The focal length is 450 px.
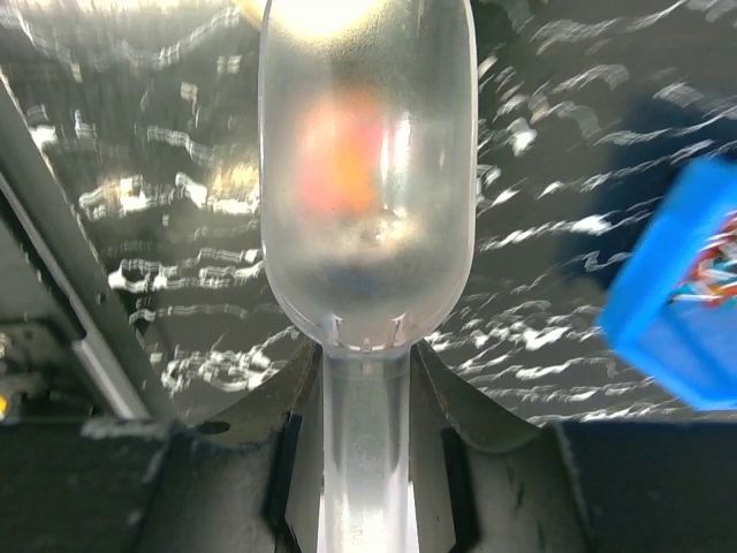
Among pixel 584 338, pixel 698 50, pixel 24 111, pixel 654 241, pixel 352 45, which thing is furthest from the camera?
pixel 584 338

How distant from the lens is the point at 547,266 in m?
0.365

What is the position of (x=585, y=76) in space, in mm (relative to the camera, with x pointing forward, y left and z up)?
(268, -128, 123)

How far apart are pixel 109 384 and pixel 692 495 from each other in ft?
1.446

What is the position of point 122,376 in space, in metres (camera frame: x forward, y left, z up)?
(0.392, 0.220, -0.083)

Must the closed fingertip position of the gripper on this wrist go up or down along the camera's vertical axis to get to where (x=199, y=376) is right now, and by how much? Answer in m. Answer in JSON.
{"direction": "down", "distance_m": 0.064}

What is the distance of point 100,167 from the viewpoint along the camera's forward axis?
26.5cm

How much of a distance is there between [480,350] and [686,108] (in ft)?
0.803

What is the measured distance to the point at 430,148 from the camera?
116 mm

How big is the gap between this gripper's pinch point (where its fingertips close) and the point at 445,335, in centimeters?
26.4

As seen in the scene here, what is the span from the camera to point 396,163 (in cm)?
11.5

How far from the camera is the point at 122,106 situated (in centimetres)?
24.5

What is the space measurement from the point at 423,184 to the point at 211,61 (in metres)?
0.180

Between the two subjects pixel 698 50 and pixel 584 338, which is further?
pixel 584 338

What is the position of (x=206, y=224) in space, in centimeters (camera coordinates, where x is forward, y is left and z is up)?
(29.9, 11.1, 3.8)

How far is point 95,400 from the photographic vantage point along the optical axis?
387mm

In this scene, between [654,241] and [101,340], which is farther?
[101,340]

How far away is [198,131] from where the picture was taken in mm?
260

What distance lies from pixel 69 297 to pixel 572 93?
374mm

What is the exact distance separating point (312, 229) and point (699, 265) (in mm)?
382

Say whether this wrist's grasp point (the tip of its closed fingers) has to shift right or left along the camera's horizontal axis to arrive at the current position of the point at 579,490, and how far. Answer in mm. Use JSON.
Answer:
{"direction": "right", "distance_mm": 22}

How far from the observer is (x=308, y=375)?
11.0 cm

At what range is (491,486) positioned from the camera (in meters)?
0.062

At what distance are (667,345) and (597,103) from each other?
0.664ft

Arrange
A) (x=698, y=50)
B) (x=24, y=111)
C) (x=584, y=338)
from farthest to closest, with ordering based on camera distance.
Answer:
(x=584, y=338), (x=698, y=50), (x=24, y=111)

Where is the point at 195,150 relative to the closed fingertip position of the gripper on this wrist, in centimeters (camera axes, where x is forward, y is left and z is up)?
(11.7, 10.4, 9.7)

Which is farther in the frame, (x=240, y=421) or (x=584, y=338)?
(x=584, y=338)
